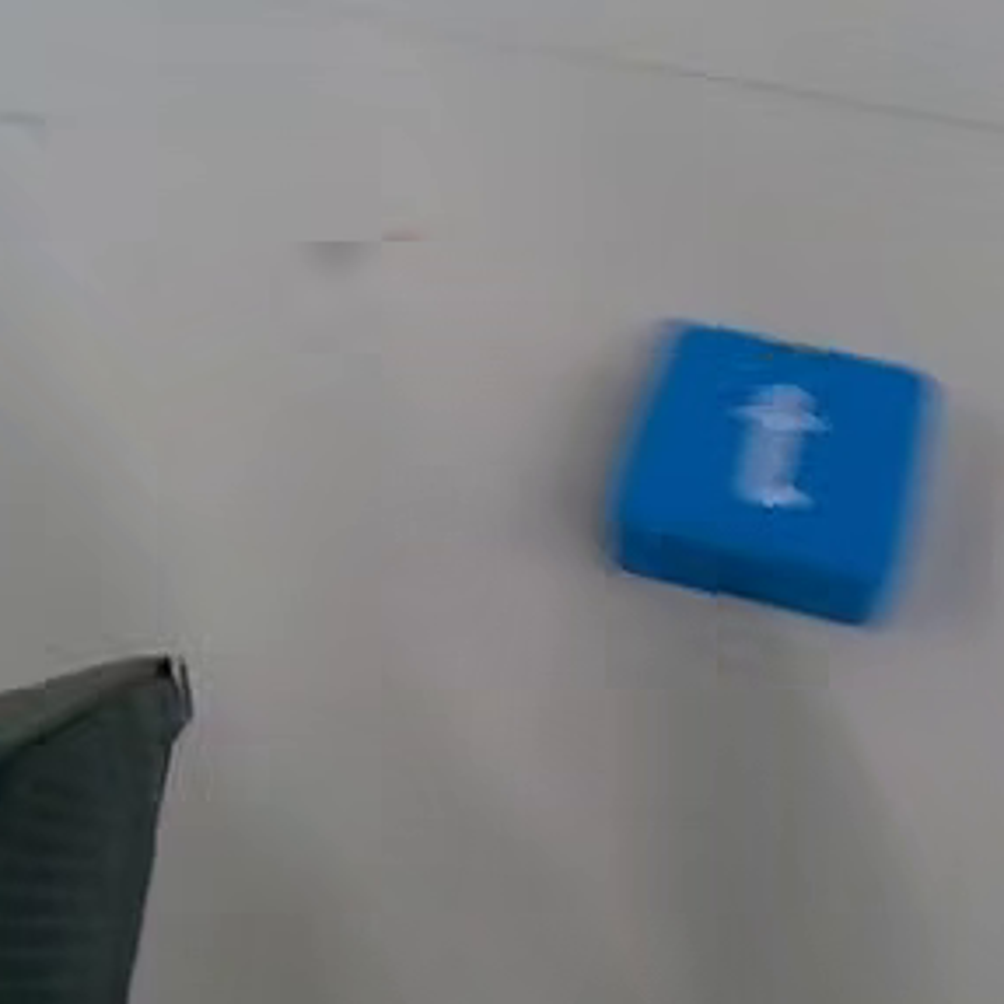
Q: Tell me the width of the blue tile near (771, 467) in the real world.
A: Probably around 3.1 cm.
